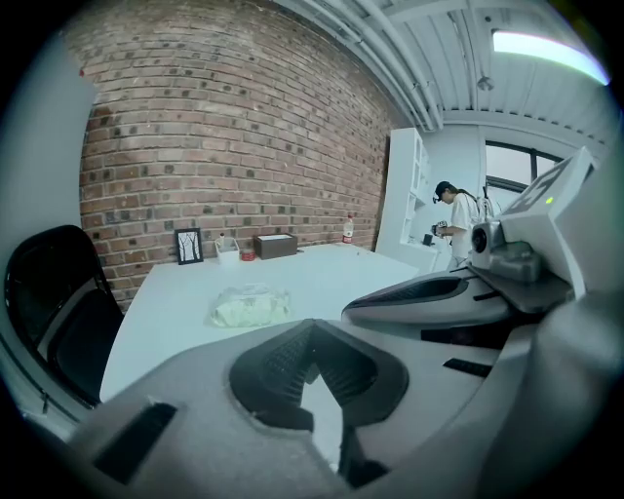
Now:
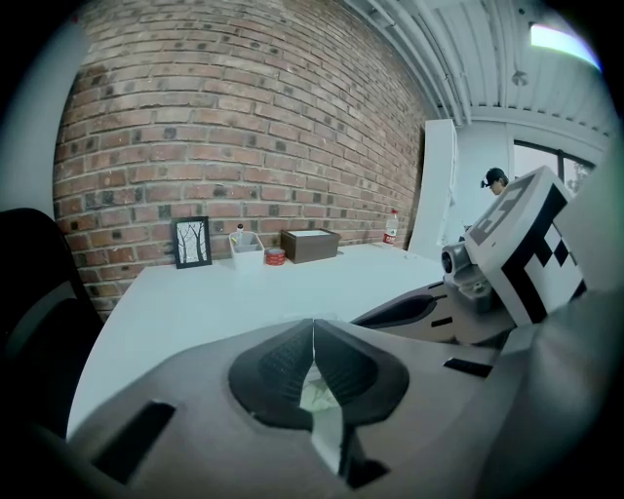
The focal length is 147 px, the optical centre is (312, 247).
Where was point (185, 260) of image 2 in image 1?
[184, 259]
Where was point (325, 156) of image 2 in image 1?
[287, 177]
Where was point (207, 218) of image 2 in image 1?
[199, 229]
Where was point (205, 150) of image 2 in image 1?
[195, 181]
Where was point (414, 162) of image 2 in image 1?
[379, 169]
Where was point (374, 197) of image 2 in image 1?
[335, 204]
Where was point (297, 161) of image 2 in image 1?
[264, 183]
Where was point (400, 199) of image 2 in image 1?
[363, 204]
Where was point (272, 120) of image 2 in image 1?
[243, 154]
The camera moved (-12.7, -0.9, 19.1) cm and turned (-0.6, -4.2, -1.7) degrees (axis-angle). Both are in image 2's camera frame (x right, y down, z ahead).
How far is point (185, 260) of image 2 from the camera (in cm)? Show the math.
In image 1: (184, 259)
Lens distortion: too large to triangulate
Depth by eye ≈ 36.0 cm
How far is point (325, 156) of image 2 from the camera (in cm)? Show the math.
In image 1: (287, 177)
Lens distortion: too large to triangulate
Depth by eye ≈ 56.4 cm
